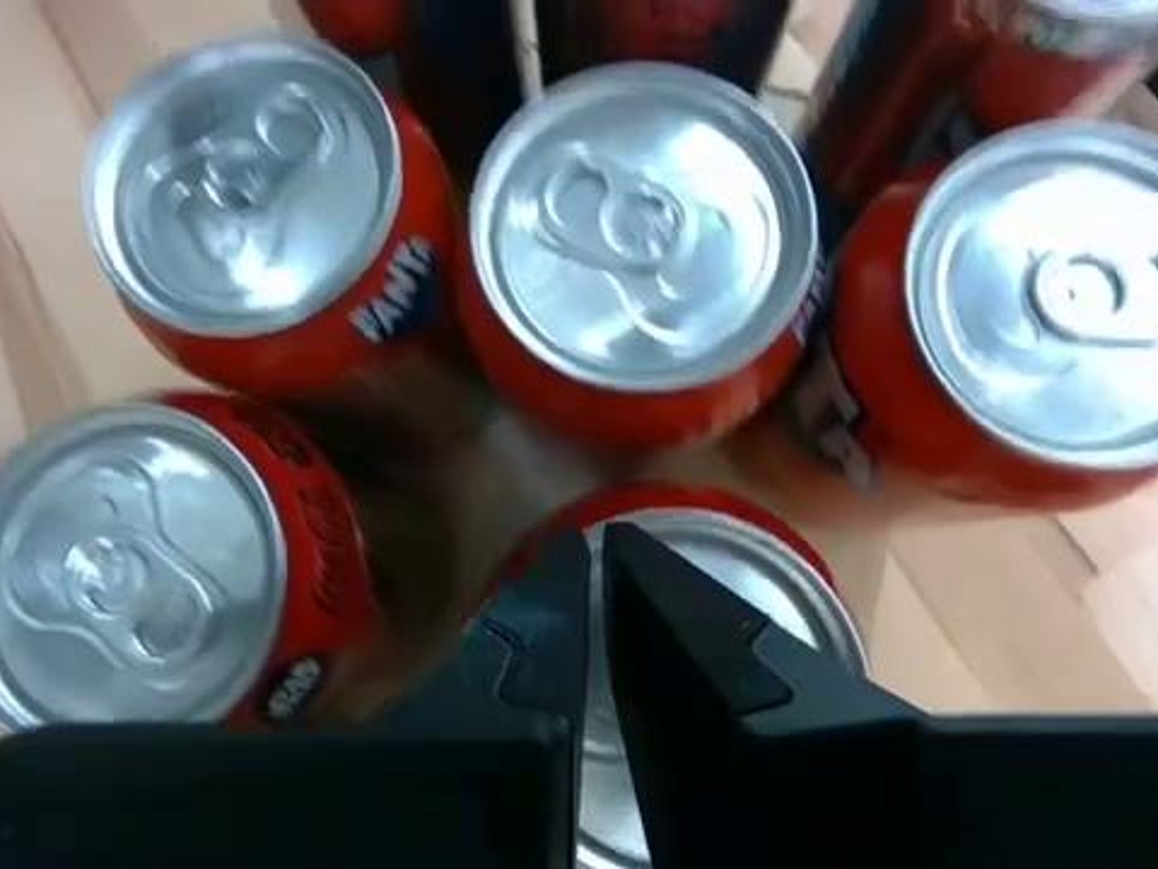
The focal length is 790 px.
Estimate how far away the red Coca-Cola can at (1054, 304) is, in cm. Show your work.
Real span ≈ 6.4 cm
Edge pixels: (975, 504), (1126, 128)
Span in the image = √((1126 − 975)² + (504 − 128)²) = 405 px
Distance = focal length × real span / span in the image = 790 × 6.4 / 405 = 12.5 cm
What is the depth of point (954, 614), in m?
0.267
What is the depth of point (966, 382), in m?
0.118
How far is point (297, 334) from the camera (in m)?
0.129
